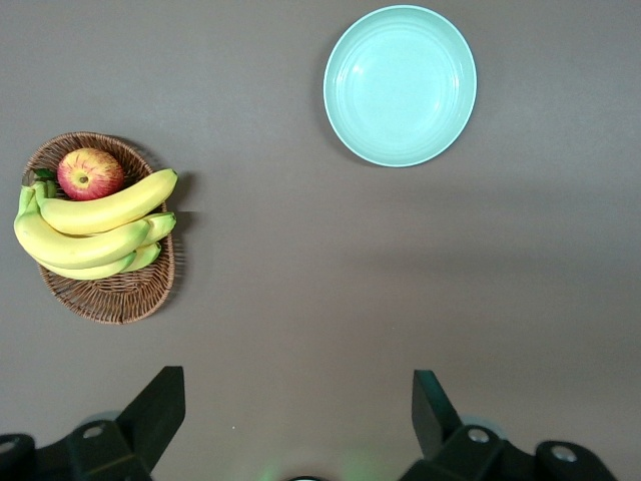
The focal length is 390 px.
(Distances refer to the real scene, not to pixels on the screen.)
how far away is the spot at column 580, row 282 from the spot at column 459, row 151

Approx. 0.277 m.

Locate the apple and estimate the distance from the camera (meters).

column 89, row 173, 0.492 m

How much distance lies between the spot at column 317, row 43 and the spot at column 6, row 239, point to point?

Approx. 0.548 m.

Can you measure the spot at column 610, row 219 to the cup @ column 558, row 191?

I can't see the cup here.

